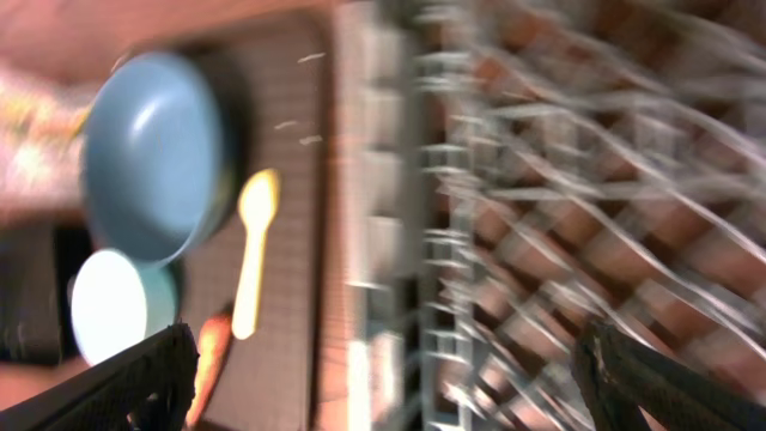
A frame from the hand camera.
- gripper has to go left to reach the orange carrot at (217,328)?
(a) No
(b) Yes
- (b) Yes
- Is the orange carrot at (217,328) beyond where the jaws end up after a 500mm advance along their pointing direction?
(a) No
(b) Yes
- (a) No
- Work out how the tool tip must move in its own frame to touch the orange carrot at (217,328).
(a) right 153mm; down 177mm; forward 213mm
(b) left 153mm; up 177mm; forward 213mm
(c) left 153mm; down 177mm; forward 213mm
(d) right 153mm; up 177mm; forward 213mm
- (c) left 153mm; down 177mm; forward 213mm
